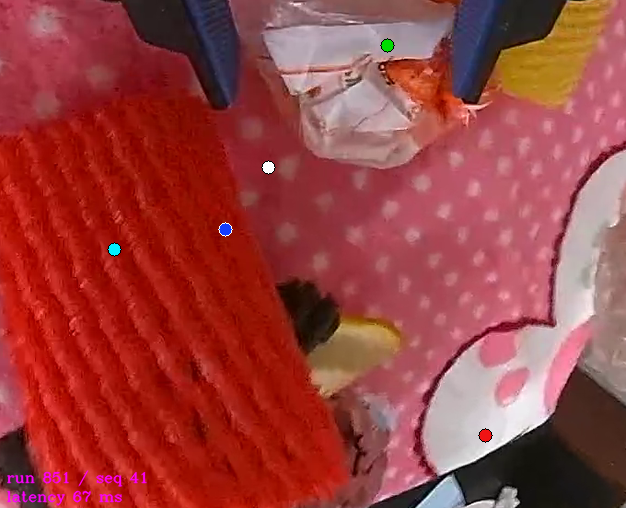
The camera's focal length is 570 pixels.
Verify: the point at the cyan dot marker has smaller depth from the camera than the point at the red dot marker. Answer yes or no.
Yes.
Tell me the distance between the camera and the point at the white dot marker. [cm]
Around 15.9cm.
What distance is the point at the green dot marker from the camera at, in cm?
Around 11.4cm.
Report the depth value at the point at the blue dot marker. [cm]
Around 11.4cm.
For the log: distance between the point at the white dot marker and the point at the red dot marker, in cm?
Around 24.6cm.
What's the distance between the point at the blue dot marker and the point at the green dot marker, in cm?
Around 5.2cm.
